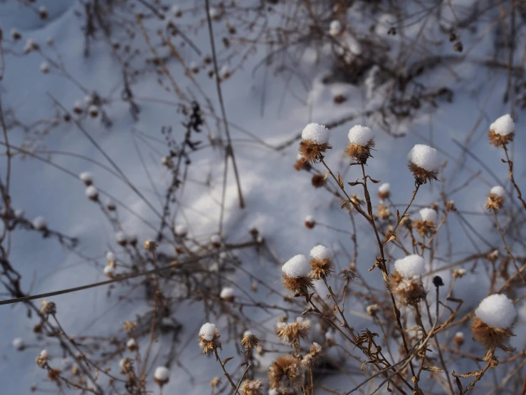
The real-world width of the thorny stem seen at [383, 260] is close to 0.1 in.
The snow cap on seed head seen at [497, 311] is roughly 0.7 in across.
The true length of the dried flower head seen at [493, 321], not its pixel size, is 1.0 in.
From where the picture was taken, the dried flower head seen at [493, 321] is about 9.1 in away.
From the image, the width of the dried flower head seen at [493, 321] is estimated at 0.7 in.
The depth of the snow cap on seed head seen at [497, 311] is 9.1 in.
